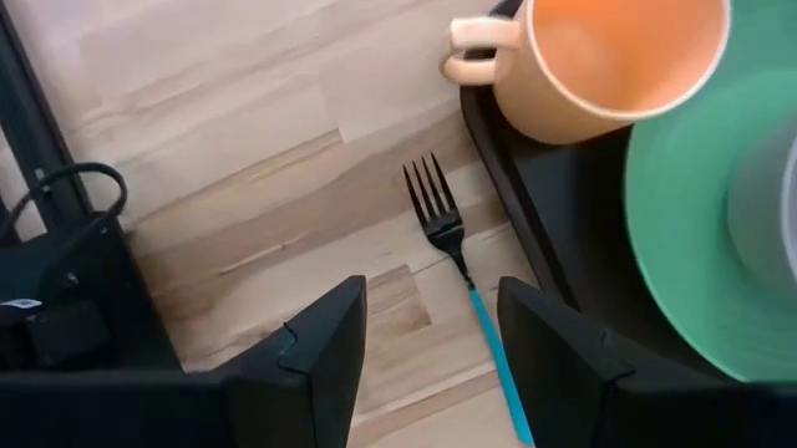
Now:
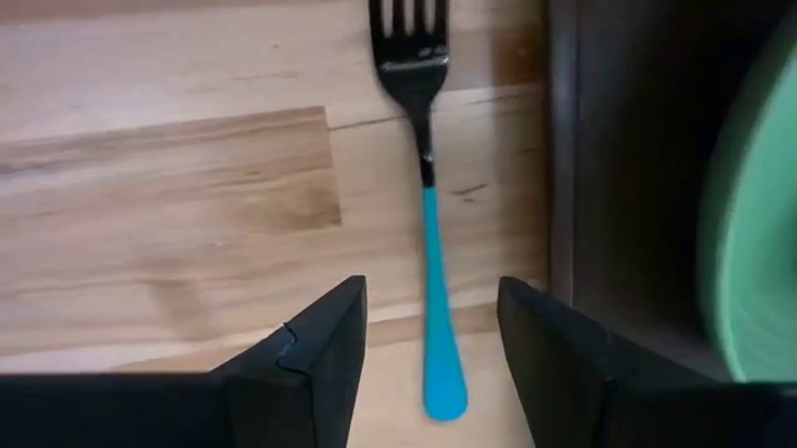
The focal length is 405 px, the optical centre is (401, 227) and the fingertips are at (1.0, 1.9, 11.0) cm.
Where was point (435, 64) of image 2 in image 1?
[456, 228]
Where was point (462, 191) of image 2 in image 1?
[494, 287]
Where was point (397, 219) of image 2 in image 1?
[462, 312]
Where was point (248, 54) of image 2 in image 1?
[367, 249]
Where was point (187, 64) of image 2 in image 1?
[342, 261]
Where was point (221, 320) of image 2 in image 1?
[377, 396]
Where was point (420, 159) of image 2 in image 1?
[464, 277]
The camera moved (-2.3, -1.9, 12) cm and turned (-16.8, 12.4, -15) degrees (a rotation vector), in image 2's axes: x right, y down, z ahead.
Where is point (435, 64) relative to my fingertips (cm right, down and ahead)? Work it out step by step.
Match in image 1: (456, 228)
Lens distortion: small
Corrected for the turn = (456, 228) rotated by (16.8, -12.4, 15) degrees = (383, 110)
Disparity in x = 383 − 435 = -52 px
Pixels from centre = 383 − 401 = -18 px
Depth = (focal length × move right − pixels from centre × move ahead) ÷ disparity = (405 × (-2.3) − (-18) × 12) ÷ (-52) = (-931.5 − (-216)) ÷ (-52) = -715.5 ÷ (-52) = 13.8 cm
Right of the camera = (x − centre x) × depth ÷ focal length = (435 − 401) × 13.8 ÷ 405 = 1.2 cm
Down from the camera = (y − centre y) × depth ÷ focal length = (64 − 227) × 13.8 ÷ 405 = -5.6 cm
From the fingertips = (right, down, depth) − fingertips = (1.2, -5.6, 13.8) − (1.0, 1.9, 11.0) = (0.2, -7.5, 2.8) cm
Would the fingertips close on that exact spot? no
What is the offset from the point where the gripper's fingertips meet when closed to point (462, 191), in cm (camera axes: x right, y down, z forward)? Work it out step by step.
Match in image 1: (494, 287)
Lens distortion: small
Corrected for the turn = (494, 287) rotated by (16.8, -12.4, 15) degrees = (402, 178)
Disparity in x = 402 − 462 = -60 px
Pixels from centre = 402 − 401 = 1 px
Depth = (focal length × move right − pixels from centre × move ahead) ÷ disparity = (405 × (-2.3) − 1 × 12) ÷ (-60) = (-931.5 − 12) ÷ (-60) = -943.5 ÷ (-60) = 15.7 cm
Right of the camera = (x − centre x) × depth ÷ focal length = (462 − 401) × 15.7 ÷ 405 = 2.4 cm
Down from the camera = (y − centre y) × depth ÷ focal length = (191 − 227) × 15.7 ÷ 405 = -1.4 cm
From the fingertips = (right, down, depth) − fingertips = (2.4, -1.4, 15.7) − (1.0, 1.9, 11.0) = (1.4, -3.3, 4.7) cm
Would the fingertips close on that exact spot? no
